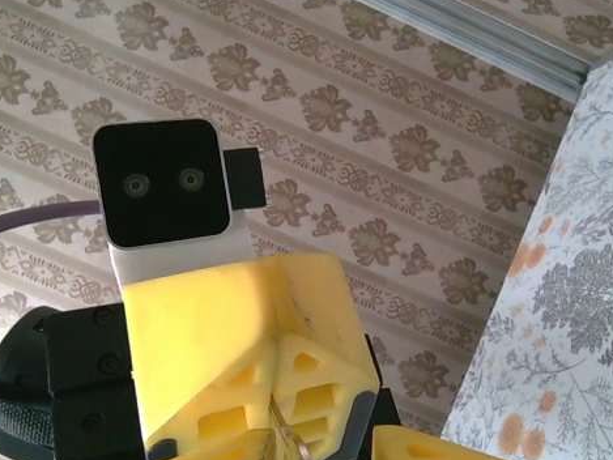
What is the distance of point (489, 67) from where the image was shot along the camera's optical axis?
72.0cm

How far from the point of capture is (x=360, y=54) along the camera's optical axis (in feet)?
2.339

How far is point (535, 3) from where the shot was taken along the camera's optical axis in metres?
0.628

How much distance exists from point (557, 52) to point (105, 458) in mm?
741

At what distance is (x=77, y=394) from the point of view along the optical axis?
0.480ft

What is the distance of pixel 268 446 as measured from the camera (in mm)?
81

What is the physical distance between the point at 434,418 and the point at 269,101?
493 mm

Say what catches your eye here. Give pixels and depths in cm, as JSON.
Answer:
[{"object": "thin brownish-gold key", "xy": [285, 430], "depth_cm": 10.5}]

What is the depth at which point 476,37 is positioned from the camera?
0.697m

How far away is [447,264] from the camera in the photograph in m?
0.705

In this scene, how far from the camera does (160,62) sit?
0.701 m

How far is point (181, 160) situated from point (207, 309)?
9.5cm

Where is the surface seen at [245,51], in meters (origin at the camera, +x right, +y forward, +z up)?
(-0.083, 0.707, 0.242)

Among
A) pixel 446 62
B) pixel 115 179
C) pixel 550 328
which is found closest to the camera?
pixel 115 179

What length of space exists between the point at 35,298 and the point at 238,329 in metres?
0.686

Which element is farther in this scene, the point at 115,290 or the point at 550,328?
the point at 115,290

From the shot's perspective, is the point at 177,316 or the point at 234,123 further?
the point at 234,123

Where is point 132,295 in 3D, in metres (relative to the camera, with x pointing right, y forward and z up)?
(-0.035, 0.104, -0.014)
